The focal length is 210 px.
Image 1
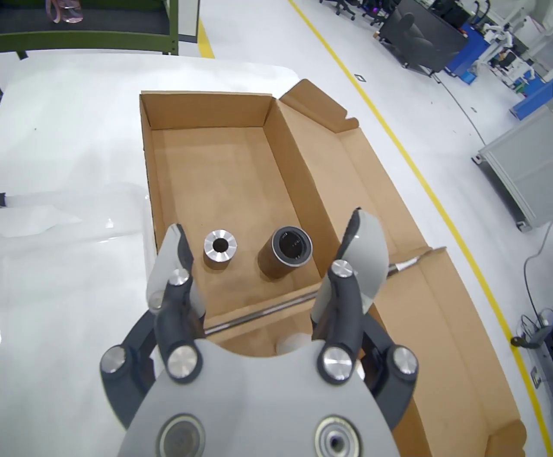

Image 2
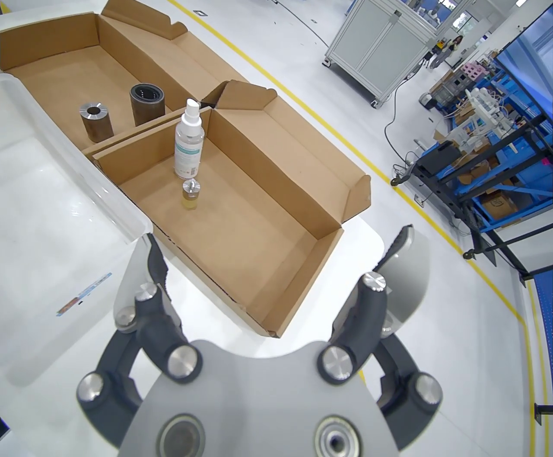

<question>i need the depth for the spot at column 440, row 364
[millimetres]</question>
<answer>About 1204 millimetres.</answer>
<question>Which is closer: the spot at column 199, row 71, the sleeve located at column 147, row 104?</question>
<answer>the sleeve located at column 147, row 104</answer>
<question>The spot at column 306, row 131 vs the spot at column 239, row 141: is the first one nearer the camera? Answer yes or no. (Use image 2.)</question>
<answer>No</answer>
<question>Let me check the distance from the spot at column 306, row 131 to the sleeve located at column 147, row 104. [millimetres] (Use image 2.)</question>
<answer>Close to 372 millimetres.</answer>
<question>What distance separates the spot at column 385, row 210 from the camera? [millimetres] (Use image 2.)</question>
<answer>The depth is 1660 millimetres.</answer>
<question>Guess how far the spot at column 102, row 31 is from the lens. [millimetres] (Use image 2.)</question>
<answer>I'd estimate 389 millimetres.</answer>
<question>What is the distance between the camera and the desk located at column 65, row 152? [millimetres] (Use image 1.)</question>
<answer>293 millimetres from the camera.</answer>
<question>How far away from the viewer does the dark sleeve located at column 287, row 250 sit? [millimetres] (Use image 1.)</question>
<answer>The dark sleeve located at column 287, row 250 sits about 258 millimetres away.</answer>
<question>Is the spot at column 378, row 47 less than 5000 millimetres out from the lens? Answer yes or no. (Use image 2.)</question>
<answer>Yes</answer>
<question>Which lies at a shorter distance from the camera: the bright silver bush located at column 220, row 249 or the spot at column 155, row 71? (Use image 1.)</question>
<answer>That's the bright silver bush located at column 220, row 249.</answer>
